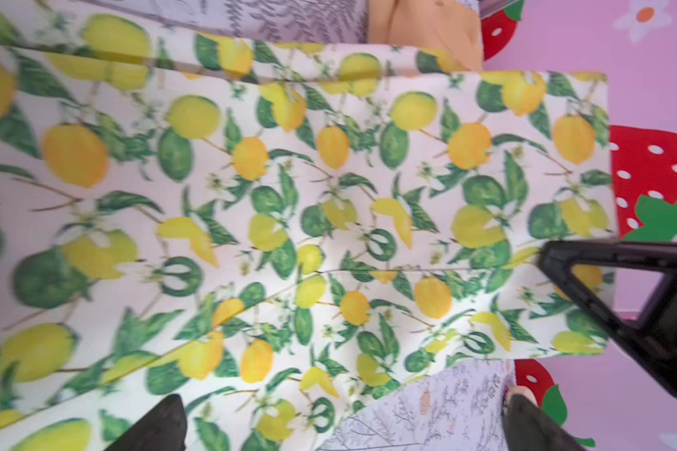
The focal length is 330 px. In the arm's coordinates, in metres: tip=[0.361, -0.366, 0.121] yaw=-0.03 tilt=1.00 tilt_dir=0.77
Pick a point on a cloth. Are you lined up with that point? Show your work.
Cloth: pixel (417, 16)
Going straight down, the gripper lands at: (194, 363)
Gap right in the picture ≈ 0.160 m
Gap up in the picture ≈ 0.258 m
Picture right, in the arm's axes = (cos(yaw), sin(yaw)) = (cos(-0.03), sin(-0.03)) = (1.000, -0.030)
Picture up, in the arm's axes = (-sin(yaw), cos(yaw)) = (0.030, 1.000)
Move = gap right · picture right + gap up · picture up = 0.160 · (1.000, -0.030) + 0.258 · (0.030, 1.000) = (0.168, 0.253) m
New position = tip + move = (0.361, -0.366) + (0.168, 0.253) = (0.529, -0.113) m
Distance to move = √(0.168² + 0.253²) = 0.304 m
Lined up (within 0.02 m)? 0.304 ≥ 0.02, so no
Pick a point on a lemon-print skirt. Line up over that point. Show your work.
Lemon-print skirt: pixel (251, 227)
Going straight down, the gripper lands at: (194, 363)
Gap right in the picture ≈ 0.024 m
Gap up in the picture ≈ 0.065 m
Picture right, in the arm's axes = (cos(yaw), sin(yaw)) = (cos(-0.03), sin(-0.03)) = (1.000, -0.030)
Picture up, in the arm's axes = (-sin(yaw), cos(yaw)) = (0.030, 1.000)
Move = gap right · picture right + gap up · picture up = 0.024 · (1.000, -0.030) + 0.065 · (0.030, 1.000) = (0.026, 0.064) m
New position = tip + move = (0.361, -0.366) + (0.026, 0.064) = (0.387, -0.302) m
Distance to move = √(0.026² + 0.064²) = 0.069 m
Already lined up (within 0.02 m)? 0.069 ≥ 0.02, so no
